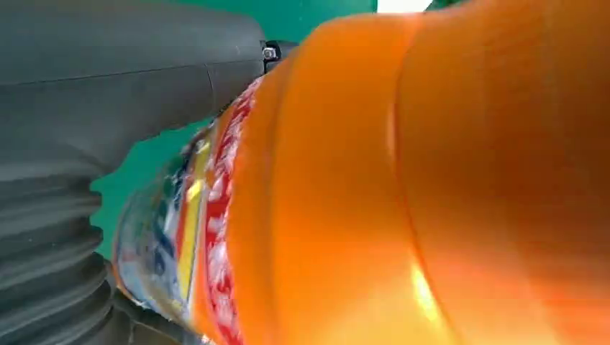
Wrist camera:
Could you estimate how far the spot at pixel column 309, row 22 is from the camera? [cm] about 58.5 cm
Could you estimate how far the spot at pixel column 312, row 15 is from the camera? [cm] about 58.2 cm
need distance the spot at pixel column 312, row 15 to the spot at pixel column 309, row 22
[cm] about 1.4 cm
